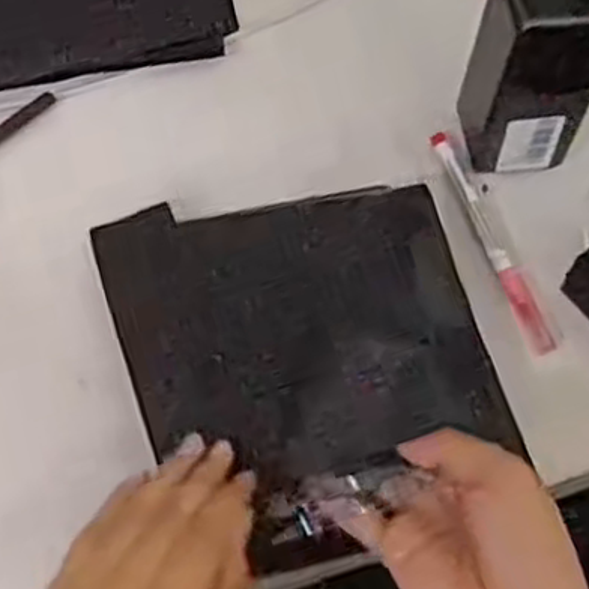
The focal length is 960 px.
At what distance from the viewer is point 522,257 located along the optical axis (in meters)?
0.54

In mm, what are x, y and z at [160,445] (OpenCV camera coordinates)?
(-62, 68, 454)

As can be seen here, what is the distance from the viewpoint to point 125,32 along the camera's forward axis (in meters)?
0.59

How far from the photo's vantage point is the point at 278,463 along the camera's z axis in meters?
0.45

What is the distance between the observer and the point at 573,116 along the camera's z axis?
51.5 cm

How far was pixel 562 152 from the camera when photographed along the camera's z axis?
53.9 cm

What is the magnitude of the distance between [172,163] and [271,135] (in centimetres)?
6.8

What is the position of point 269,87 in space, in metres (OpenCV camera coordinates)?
(-0.015, -0.130, 0.599)

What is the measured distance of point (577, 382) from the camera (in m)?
0.51

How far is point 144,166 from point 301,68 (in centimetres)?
12.6

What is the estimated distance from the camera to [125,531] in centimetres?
40.0

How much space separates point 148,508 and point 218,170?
0.23m

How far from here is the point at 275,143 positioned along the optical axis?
1.925 ft

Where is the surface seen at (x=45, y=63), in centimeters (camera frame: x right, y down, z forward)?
(-15.6, -14.4, 58.2)

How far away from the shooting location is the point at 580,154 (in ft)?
1.77
